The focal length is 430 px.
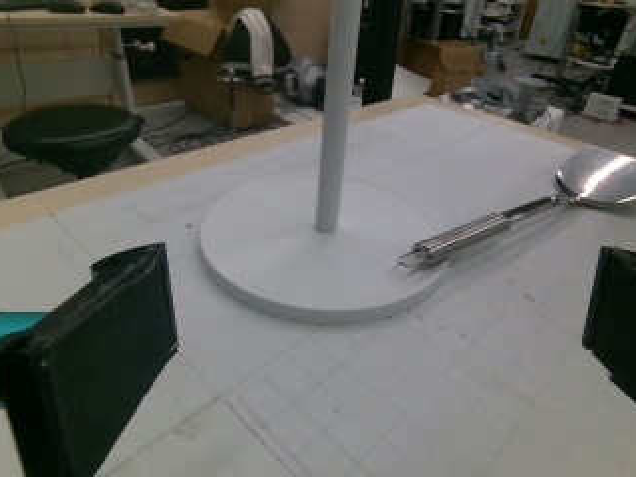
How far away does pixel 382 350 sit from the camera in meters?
0.269

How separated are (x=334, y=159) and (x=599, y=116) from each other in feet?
11.213

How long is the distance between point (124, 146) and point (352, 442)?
1.108 meters

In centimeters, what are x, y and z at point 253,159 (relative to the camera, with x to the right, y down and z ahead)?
(-7.5, -9.2, 50.9)

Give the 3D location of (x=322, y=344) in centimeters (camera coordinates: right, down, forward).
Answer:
(0.3, 6.7, 27.1)

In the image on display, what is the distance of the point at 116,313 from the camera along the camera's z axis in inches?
2.79

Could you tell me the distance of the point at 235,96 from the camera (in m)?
2.211

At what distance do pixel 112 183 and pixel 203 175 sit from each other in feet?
0.302

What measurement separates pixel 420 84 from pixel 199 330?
2.690m

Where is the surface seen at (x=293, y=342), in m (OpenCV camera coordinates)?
(-0.015, 0.066, 0.272)

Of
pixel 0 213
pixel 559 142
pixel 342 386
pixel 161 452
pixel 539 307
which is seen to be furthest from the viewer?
pixel 559 142

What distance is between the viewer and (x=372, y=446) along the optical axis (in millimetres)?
216

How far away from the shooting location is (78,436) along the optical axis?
0.062m

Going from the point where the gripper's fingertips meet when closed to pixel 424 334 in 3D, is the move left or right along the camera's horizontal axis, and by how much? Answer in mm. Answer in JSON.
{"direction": "right", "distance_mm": 56}

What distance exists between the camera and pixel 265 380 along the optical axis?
9.74 inches

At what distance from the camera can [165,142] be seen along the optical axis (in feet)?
7.161

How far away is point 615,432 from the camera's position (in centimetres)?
22.6

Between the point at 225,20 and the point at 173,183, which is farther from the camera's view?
the point at 225,20

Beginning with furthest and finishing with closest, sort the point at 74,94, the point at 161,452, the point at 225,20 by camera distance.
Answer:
the point at 225,20, the point at 74,94, the point at 161,452

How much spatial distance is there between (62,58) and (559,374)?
2.150 meters

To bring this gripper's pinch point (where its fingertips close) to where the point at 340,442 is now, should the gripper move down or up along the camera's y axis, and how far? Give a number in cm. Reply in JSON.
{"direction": "down", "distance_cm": 9.5}

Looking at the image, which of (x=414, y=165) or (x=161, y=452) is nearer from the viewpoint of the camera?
(x=161, y=452)

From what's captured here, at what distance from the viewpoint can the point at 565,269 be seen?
1.155 ft

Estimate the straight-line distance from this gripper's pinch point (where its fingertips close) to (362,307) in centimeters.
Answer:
17.8

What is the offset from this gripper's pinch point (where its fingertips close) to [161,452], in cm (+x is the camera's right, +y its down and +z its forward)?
(-8.9, 9.5, 9.7)

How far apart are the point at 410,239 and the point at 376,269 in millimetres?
55
